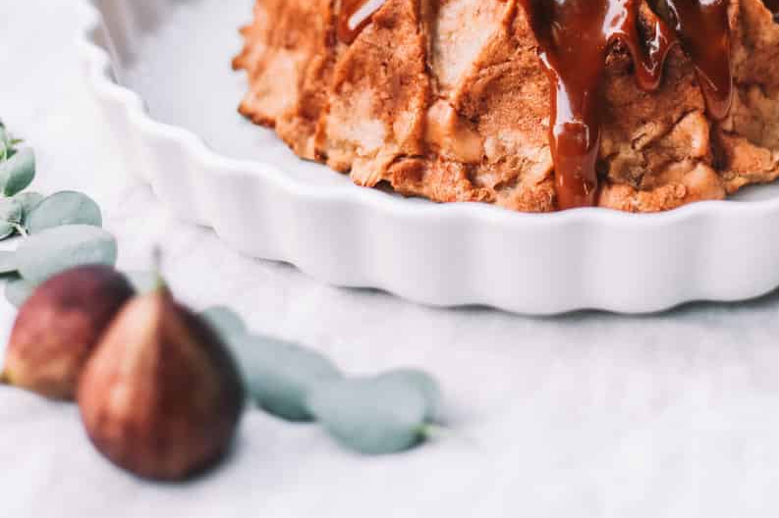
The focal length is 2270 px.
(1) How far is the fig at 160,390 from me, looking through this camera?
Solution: Roughly 63.3 cm
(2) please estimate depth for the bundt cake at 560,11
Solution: Roughly 73.8 cm
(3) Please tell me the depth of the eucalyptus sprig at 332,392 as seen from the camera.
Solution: Roughly 65.8 cm
